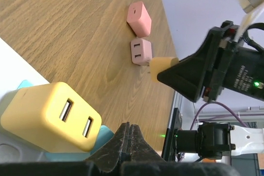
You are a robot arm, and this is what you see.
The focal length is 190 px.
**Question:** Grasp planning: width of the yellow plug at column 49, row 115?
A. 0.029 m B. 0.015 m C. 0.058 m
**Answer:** C.

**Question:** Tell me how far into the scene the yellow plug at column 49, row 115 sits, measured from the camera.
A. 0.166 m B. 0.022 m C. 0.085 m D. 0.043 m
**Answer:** C.

